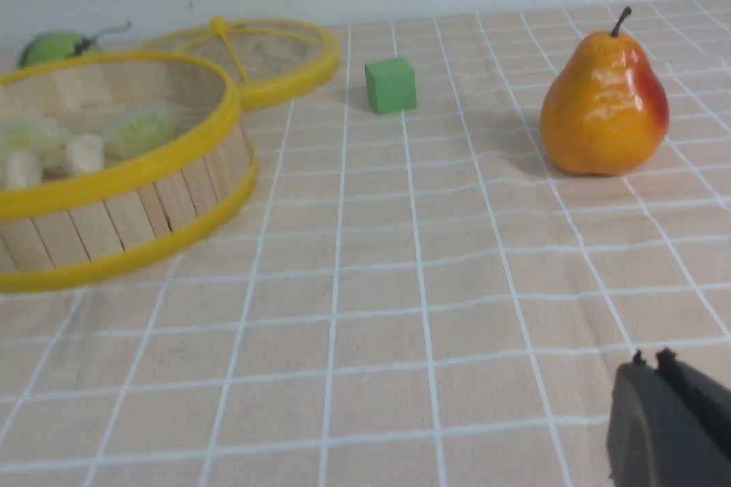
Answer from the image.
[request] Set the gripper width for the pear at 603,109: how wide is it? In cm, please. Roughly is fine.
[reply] 8
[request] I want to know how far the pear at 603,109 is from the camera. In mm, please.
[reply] 394
